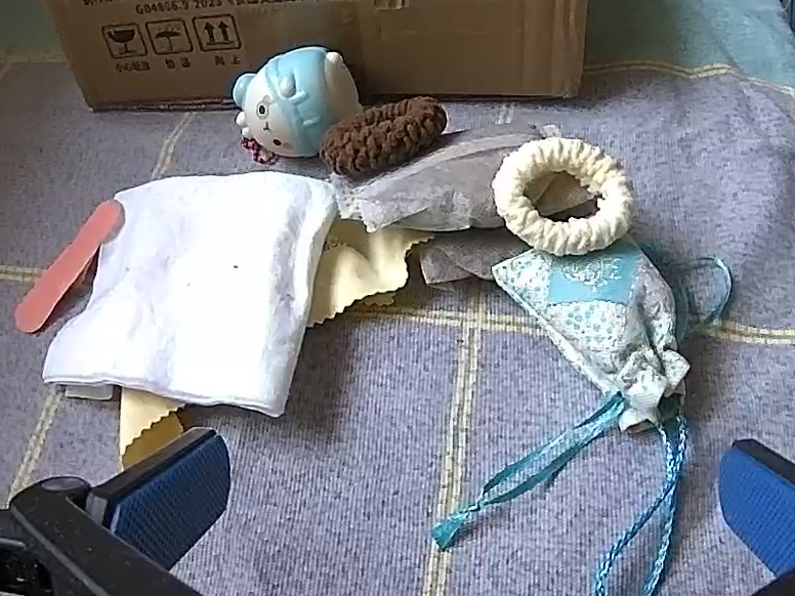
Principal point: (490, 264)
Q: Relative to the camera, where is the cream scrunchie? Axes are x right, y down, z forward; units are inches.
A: (0.7, -1.2, 9.9)
